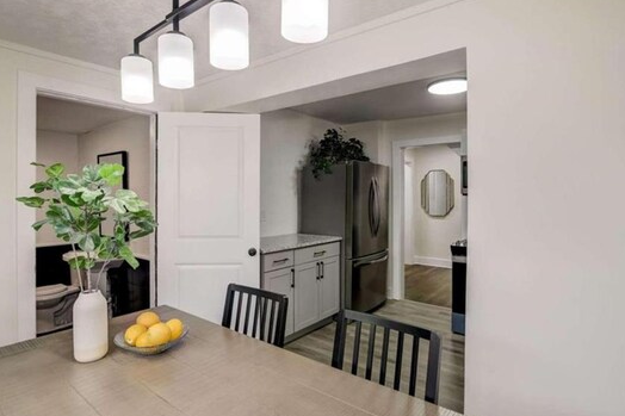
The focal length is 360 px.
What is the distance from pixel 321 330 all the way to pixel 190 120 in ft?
7.69

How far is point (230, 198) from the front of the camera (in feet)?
9.27

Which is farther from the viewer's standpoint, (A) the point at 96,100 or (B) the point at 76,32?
(A) the point at 96,100

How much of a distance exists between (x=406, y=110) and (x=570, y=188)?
2.78 m

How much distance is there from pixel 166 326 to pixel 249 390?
1.46 feet

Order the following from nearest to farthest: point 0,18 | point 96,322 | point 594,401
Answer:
point 96,322, point 594,401, point 0,18

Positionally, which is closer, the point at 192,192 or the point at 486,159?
the point at 486,159

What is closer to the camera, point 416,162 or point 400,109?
point 400,109

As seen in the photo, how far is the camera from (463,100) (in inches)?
145

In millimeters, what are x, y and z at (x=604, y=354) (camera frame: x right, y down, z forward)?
(1142, 572, 1473)

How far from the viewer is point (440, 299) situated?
473 centimetres

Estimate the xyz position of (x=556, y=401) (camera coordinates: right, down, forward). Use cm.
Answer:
(101, 80, 157)

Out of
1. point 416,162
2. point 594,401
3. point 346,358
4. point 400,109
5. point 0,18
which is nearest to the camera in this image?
point 594,401

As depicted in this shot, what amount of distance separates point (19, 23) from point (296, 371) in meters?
2.34

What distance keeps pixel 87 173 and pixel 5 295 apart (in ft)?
5.26

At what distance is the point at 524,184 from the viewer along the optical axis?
161 cm

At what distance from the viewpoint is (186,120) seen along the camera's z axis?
9.18ft

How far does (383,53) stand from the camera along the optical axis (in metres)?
1.96

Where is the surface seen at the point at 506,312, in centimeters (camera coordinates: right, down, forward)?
(87, 47, 167)

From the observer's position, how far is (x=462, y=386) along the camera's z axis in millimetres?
2591

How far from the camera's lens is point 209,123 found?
2.81 metres

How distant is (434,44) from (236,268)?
205 cm

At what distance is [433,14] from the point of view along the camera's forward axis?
5.90 ft
